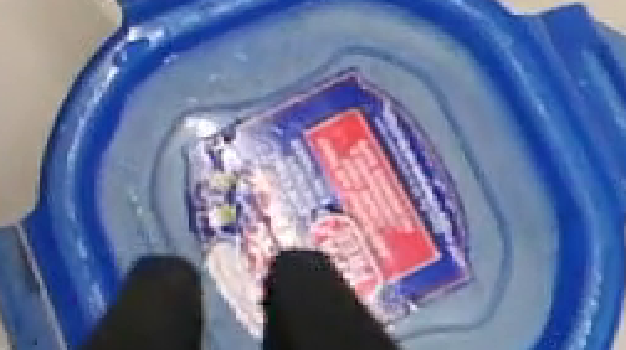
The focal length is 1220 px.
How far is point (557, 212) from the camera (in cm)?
18.6
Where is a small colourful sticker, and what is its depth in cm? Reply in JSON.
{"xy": [336, 175], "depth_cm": 18.6}
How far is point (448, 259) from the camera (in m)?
0.18
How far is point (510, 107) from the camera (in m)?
0.19
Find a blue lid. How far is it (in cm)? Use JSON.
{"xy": [291, 93], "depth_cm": 19.2}
